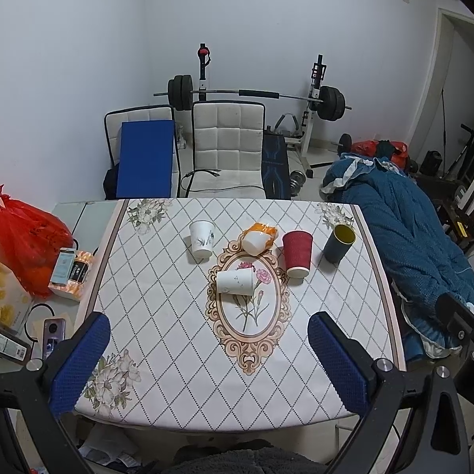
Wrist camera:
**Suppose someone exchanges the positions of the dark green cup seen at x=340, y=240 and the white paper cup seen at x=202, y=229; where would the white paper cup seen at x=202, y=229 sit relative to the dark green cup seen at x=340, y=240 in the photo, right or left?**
Right

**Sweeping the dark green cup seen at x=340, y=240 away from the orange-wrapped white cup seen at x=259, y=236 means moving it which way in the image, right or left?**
Right

